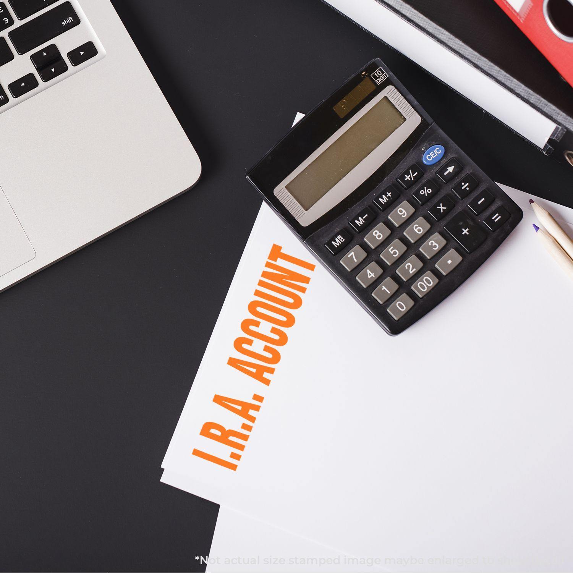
- How long is the calculator display screen at x=345, y=153 at its longest point, in cm? Number only.
= 7.5
- I'd like to know the width of the black calculator at x=384, y=199. Use cm. Number only.
= 9.7
- In the real world, how long is the calculator key at x=466, y=232, in cm? Number only.
= 2.1
- Judging by the image, how wide do you think the calculator key at x=466, y=232 is, in cm? Number only.
= 1.4
- If I'm looking through this camera, how far away is the calculator display screen at x=345, y=153, in cm? Number only.
= 48.3
